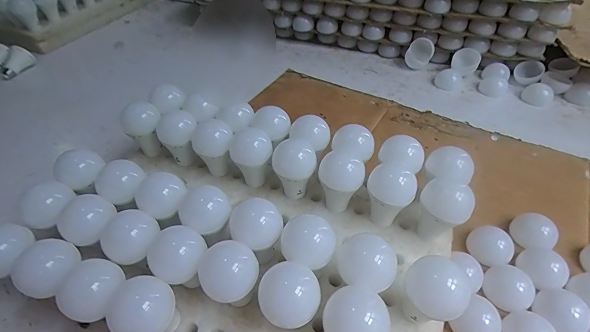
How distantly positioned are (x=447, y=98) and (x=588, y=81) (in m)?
0.366

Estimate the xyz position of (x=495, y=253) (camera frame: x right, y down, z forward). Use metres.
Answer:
(0.307, 0.135, 0.528)

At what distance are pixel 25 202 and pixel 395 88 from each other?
2.701 ft

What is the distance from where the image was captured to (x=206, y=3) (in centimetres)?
123.7

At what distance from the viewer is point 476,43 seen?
0.953 metres

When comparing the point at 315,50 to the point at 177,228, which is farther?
the point at 315,50

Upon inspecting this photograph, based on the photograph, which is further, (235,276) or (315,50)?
(315,50)

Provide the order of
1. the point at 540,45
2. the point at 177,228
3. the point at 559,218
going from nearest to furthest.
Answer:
the point at 177,228 → the point at 559,218 → the point at 540,45

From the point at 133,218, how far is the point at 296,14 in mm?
889

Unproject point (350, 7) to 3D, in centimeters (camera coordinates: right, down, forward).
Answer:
(16.4, -47.2, 102.5)

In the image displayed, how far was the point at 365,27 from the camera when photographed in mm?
1044

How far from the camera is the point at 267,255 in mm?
447

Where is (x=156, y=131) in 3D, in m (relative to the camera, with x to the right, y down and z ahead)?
(-0.230, -0.057, 0.573)

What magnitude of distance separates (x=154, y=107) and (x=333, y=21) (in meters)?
0.687

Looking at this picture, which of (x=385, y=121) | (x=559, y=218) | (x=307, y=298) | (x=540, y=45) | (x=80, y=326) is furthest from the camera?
(x=540, y=45)

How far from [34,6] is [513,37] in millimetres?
1529

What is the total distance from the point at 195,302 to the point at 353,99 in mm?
622

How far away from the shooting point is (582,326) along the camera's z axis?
454 millimetres

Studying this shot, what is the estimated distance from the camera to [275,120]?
0.573 meters

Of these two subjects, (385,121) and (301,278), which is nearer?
(301,278)

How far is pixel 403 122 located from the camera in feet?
2.641

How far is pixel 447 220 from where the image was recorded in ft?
1.477

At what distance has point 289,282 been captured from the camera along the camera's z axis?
1.185 feet
